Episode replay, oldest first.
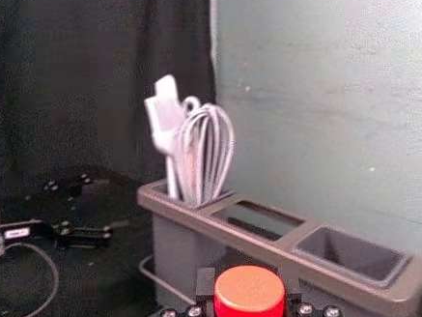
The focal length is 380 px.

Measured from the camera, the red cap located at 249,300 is 13.5 cm away.
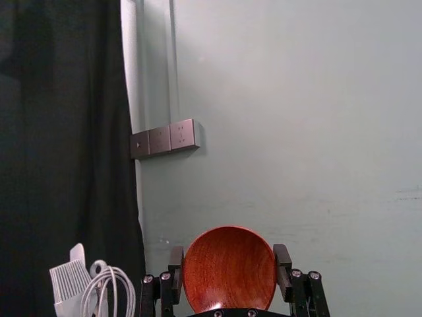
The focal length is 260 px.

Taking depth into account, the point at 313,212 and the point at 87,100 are 75.9 cm apart.
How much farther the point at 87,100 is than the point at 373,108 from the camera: 22.8 cm.
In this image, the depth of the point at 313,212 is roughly 64.9 cm.
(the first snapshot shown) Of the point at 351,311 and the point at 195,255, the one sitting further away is the point at 195,255.
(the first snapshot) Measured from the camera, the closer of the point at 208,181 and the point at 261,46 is the point at 208,181.
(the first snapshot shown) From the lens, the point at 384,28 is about 68.7 cm away.
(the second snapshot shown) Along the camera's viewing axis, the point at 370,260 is 58.5 cm out.
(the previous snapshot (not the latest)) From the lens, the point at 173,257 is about 34.8 cm away.
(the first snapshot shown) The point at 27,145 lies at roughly 81.7 cm from the camera.
